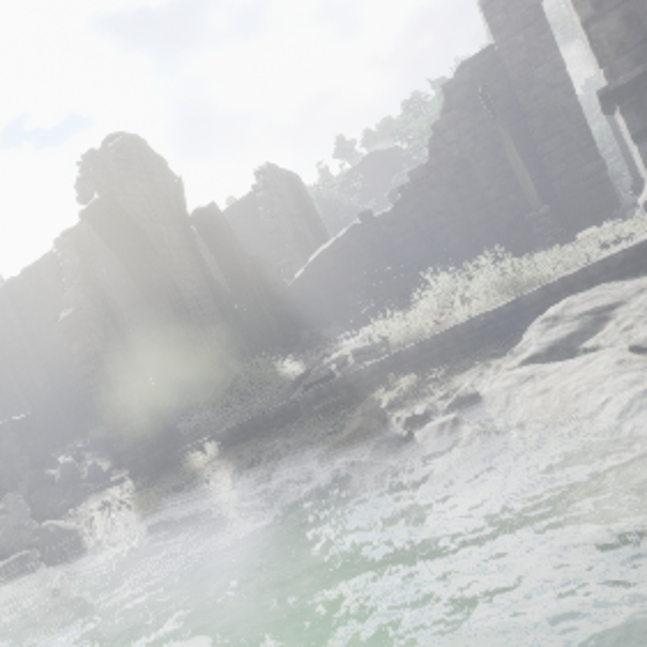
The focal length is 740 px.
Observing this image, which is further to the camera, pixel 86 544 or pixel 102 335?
pixel 102 335

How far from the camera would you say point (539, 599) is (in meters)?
6.31

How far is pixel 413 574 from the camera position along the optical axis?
7.70m

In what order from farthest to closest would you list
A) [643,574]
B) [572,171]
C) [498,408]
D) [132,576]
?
[572,171] > [132,576] > [498,408] > [643,574]

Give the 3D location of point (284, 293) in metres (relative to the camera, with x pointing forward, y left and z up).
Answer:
(25.51, 1.46, 0.87)

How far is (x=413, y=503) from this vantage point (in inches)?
332

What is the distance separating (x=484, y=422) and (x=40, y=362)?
72.8 feet

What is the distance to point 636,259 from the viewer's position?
11826 mm

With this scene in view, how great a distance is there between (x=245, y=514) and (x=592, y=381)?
5.27m

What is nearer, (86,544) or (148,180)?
(86,544)

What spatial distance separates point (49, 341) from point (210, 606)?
69.3 feet

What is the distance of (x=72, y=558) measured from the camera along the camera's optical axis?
12626 mm

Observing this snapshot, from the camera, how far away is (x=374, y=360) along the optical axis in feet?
46.0

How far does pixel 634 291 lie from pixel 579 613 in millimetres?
5893

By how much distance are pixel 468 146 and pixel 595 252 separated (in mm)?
10112

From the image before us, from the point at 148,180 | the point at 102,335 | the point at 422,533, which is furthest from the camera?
the point at 148,180

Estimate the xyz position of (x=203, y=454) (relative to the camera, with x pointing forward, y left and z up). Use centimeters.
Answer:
(1395, 233, -256)

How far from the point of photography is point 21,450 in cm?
1701

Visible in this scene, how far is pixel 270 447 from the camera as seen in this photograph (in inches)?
517

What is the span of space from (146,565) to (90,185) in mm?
10512

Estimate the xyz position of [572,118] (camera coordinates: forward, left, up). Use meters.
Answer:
(23.02, -6.38, 5.22)

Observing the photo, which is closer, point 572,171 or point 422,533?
point 422,533

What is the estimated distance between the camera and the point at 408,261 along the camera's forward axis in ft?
80.5
